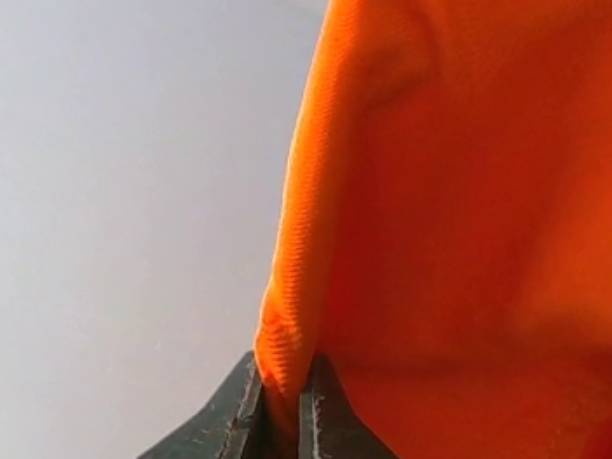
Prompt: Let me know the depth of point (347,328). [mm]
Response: 159 millimetres.

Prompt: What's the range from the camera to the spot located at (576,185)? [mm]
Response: 171 millimetres.

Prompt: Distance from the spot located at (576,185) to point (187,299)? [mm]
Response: 598 millimetres.

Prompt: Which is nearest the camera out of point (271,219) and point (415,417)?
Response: Point (415,417).

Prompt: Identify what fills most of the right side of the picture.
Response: It is a piece of orange cloth, possibly a garment.

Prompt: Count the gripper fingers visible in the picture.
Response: There are two gripper fingers.

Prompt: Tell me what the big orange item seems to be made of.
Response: It seems to be made of fabric.

